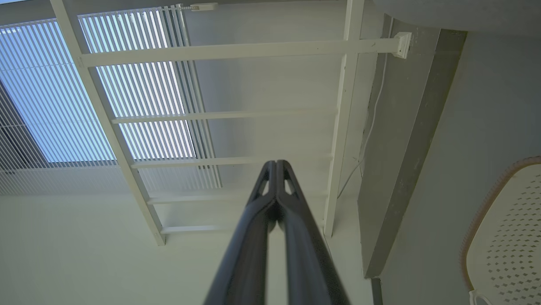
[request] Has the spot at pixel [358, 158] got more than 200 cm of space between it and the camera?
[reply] No
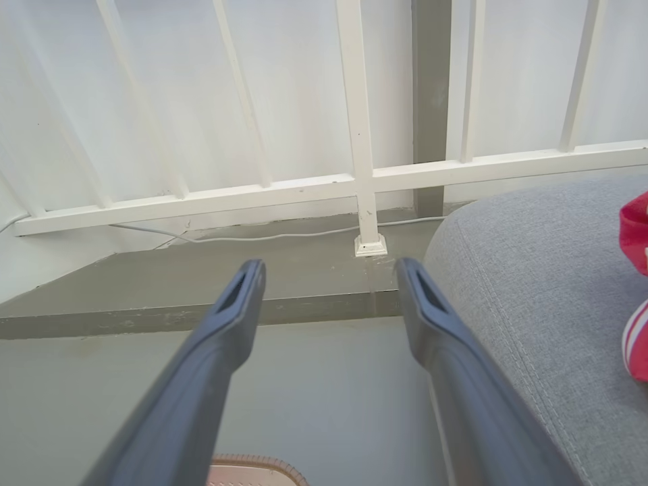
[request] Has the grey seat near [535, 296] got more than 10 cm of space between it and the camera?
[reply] Yes
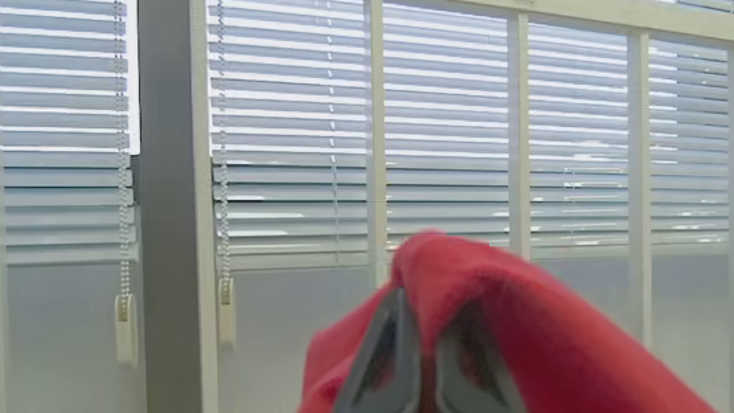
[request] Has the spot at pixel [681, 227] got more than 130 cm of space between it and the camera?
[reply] No
